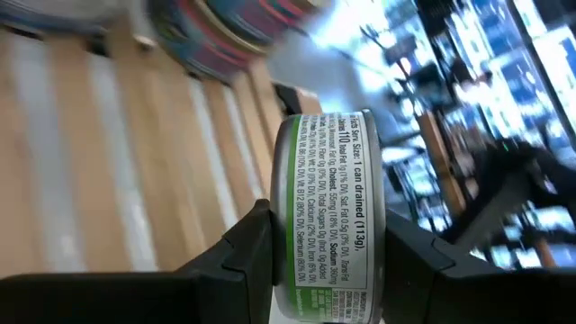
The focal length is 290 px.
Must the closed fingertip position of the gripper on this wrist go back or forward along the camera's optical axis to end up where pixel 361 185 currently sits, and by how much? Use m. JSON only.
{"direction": "back", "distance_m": 0.019}

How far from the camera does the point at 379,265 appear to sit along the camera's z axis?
0.081 m

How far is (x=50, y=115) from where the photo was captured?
0.399ft

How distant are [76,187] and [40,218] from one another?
0.053 feet

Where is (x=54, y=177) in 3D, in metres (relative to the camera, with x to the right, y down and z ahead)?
(-0.095, 0.005, 0.116)

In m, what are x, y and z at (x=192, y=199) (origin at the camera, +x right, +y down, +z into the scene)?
(-0.054, 0.019, 0.160)

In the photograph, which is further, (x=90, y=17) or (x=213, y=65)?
(x=213, y=65)

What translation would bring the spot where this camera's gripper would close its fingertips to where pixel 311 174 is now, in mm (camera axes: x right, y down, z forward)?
(-3, -16, -16)

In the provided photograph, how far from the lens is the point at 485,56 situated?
2882mm

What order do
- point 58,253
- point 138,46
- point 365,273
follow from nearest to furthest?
point 365,273
point 58,253
point 138,46

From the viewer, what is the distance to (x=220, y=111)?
19.8cm

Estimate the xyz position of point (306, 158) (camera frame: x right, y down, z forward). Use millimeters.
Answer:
(5, -2, 97)

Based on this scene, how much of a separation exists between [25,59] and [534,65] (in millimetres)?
3646

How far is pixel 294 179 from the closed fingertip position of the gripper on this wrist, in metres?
0.023

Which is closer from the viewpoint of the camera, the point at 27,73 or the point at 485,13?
the point at 27,73

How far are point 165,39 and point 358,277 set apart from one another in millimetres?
162

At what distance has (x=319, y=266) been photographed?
0.088 m

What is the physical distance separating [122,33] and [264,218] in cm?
14.0

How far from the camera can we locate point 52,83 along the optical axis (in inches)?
4.95

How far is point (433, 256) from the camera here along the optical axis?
0.209ft

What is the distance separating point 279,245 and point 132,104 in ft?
0.374

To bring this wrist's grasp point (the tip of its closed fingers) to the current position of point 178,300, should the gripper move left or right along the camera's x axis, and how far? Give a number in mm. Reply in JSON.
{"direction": "left", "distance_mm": 24}

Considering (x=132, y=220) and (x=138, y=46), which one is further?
(x=138, y=46)

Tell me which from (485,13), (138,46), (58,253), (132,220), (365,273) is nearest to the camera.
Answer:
(365,273)

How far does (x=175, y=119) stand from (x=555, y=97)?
11.713 feet

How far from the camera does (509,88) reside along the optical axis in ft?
9.158

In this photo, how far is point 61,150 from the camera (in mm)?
121
